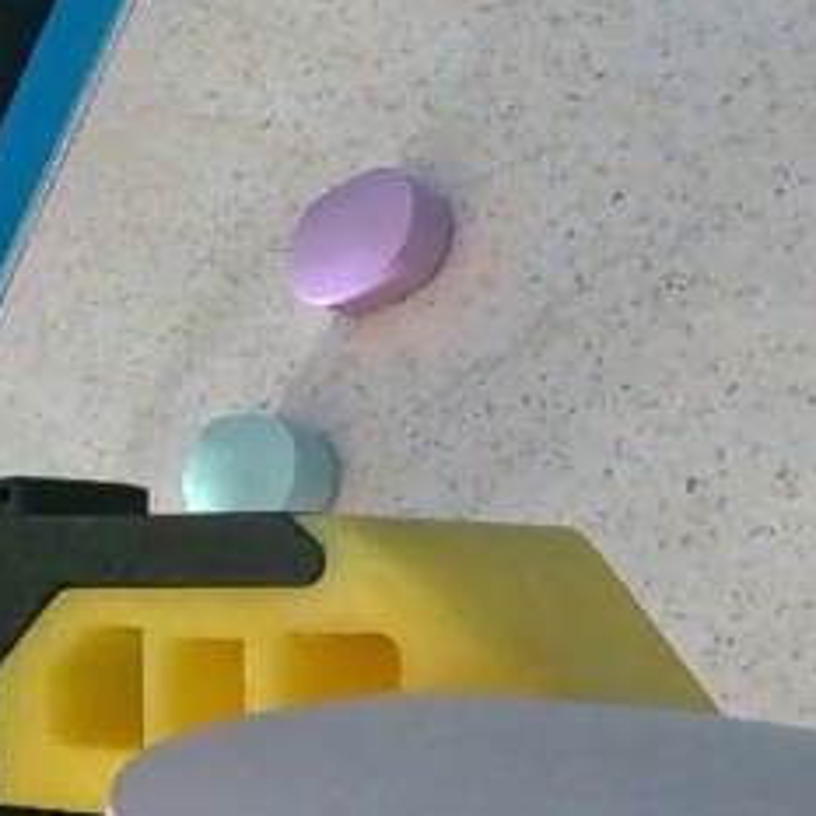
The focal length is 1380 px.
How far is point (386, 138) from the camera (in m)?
0.500
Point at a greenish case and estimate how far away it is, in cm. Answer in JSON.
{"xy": [257, 464], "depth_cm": 47.7}
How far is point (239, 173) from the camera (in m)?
0.555
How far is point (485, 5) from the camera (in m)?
0.478
